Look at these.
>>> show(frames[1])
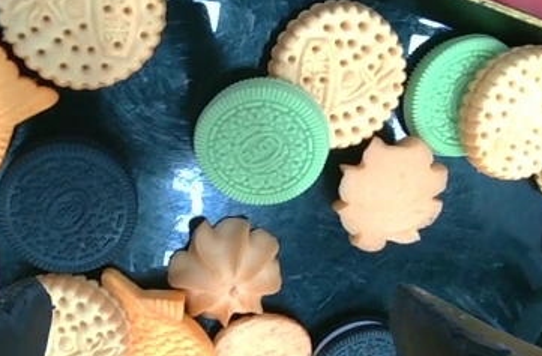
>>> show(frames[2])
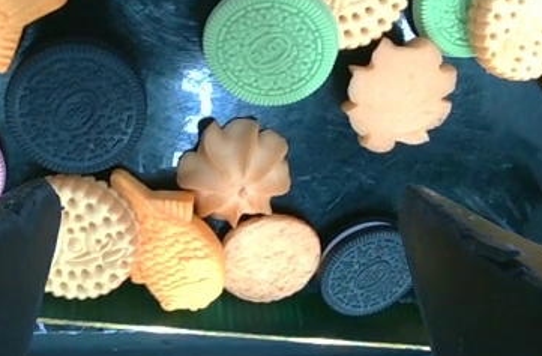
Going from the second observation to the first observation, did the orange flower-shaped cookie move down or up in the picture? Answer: down
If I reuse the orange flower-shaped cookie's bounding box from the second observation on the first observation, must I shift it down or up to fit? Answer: down
